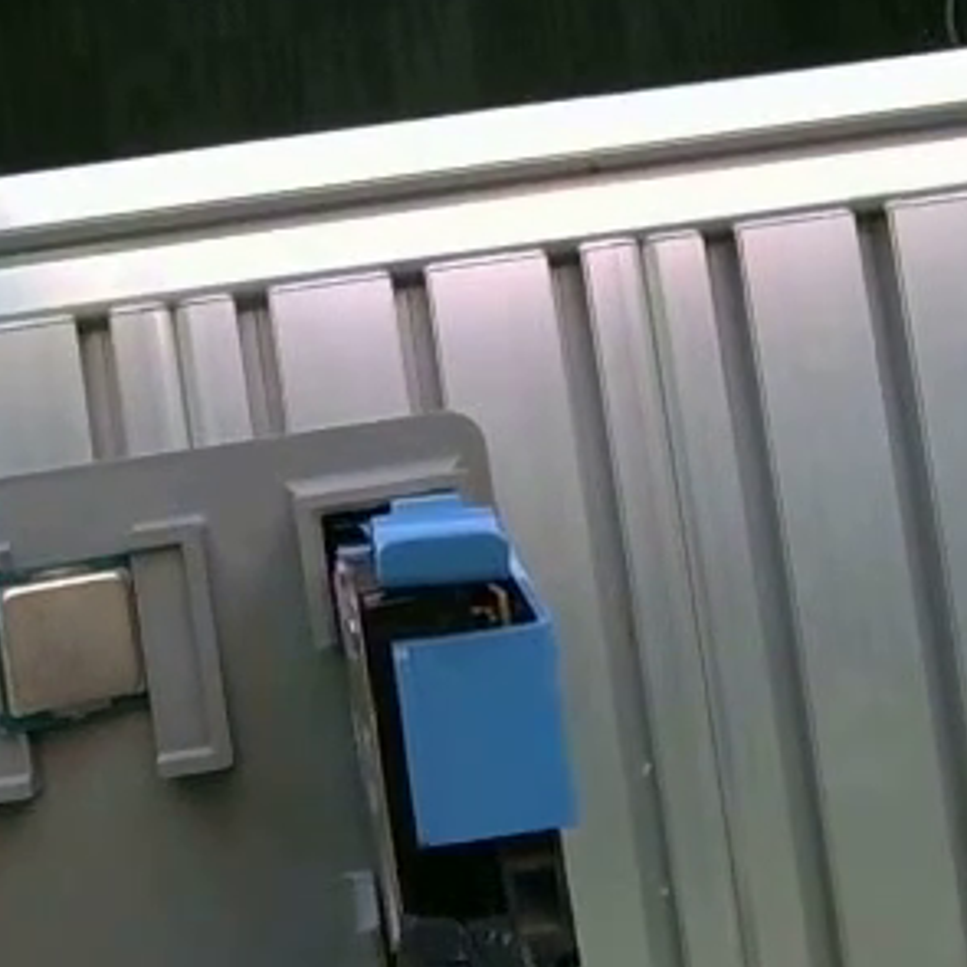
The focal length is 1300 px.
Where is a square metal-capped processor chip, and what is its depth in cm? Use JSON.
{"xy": [67, 650], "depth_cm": 30.2}
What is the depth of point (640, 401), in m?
0.326
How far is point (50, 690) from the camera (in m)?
0.300
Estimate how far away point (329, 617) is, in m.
0.297
